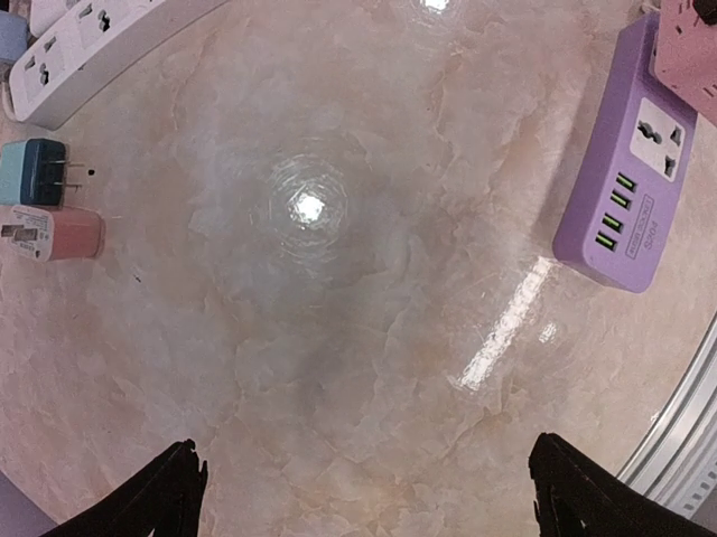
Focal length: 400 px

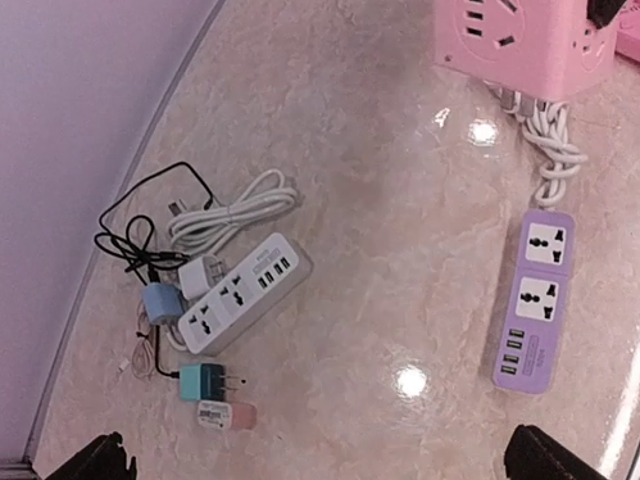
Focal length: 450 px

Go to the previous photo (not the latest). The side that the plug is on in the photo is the left.
